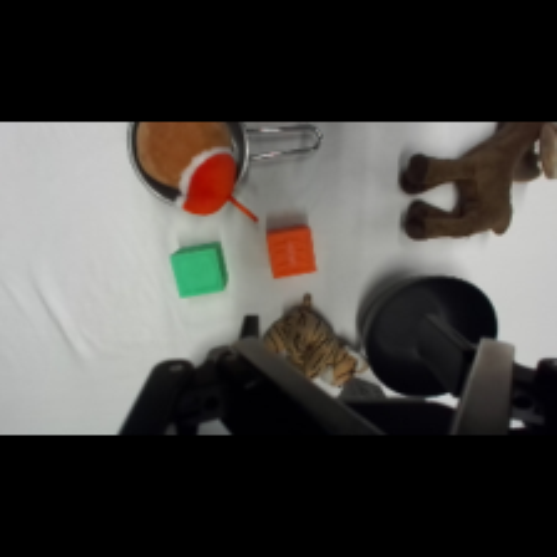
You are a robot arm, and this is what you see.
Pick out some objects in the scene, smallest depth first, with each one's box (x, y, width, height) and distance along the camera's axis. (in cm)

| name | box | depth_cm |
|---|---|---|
| metal pot | [129, 122, 194, 82] | 34.6 |
| brown plush toy | [400, 122, 157, 119] | 36.1 |
| orange cube | [269, 226, 47, 52] | 36.6 |
| green cube | [172, 244, 57, 54] | 36.6 |
| tiger plush toy | [264, 296, 104, 92] | 38.0 |
| black bowl | [361, 278, 136, 120] | 44.1 |

